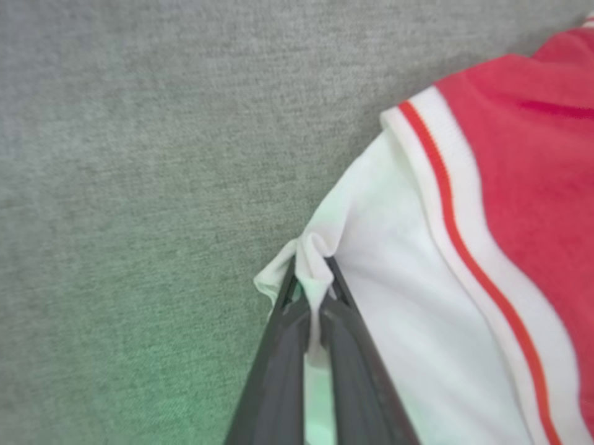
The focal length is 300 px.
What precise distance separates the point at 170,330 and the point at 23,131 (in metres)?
0.084

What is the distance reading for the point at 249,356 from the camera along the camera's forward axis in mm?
110

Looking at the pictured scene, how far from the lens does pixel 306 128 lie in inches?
4.13

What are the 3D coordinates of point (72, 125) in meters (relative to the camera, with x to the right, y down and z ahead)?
(-0.076, -0.033, 0.104)

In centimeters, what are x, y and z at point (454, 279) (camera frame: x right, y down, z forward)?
(5.5, 2.0, 10.3)

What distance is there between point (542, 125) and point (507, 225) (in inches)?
1.57

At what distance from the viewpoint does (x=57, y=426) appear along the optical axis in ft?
0.364

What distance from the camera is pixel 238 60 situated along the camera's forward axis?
4.08 inches

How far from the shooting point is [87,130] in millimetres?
104

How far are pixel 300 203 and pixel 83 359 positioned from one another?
0.093m

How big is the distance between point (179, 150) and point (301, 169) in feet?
0.137

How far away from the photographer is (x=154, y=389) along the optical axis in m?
0.110

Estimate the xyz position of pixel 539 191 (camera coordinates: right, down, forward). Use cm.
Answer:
(8.5, -1.1, 10.0)

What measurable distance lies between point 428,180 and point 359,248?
3.3 centimetres

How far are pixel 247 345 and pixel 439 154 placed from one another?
9.4 cm

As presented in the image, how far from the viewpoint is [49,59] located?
0.103 metres

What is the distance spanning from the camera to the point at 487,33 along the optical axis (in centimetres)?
10.5

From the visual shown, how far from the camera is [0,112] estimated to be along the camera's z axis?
10.4 centimetres
